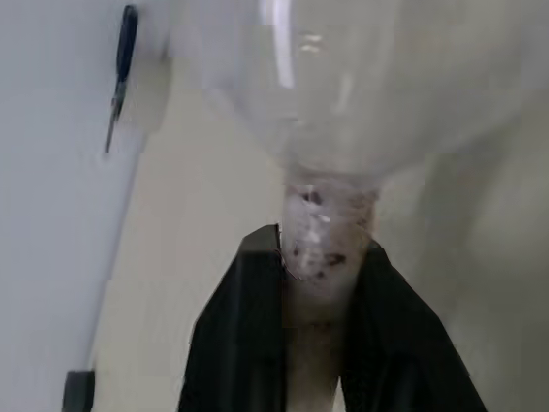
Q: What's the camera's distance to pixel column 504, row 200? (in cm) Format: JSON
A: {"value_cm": 9.8}
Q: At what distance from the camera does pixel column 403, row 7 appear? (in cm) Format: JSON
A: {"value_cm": 13.5}
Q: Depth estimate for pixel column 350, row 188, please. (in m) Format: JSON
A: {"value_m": 0.065}
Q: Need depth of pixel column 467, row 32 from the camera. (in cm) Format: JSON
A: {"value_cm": 12.5}
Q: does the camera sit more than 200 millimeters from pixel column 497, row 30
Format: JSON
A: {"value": false}
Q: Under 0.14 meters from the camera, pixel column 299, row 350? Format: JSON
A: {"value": true}
